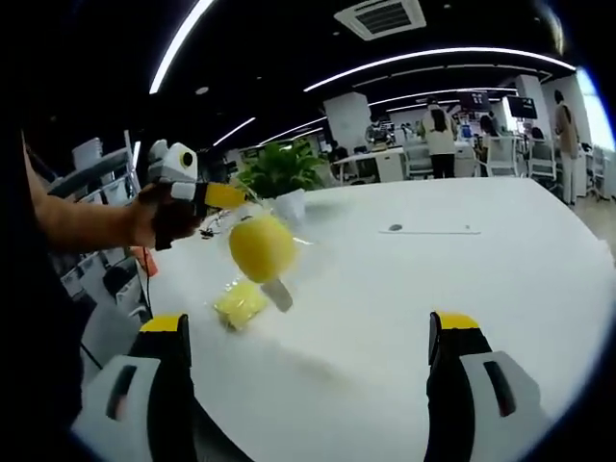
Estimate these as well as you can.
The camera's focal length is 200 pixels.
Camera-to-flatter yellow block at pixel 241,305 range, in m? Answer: 0.355 m
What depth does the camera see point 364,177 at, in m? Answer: 3.628 m
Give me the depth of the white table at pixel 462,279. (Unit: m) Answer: 0.278 m
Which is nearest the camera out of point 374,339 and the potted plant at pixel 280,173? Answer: point 374,339
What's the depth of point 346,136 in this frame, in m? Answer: 5.089 m
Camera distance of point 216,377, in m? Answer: 0.230 m
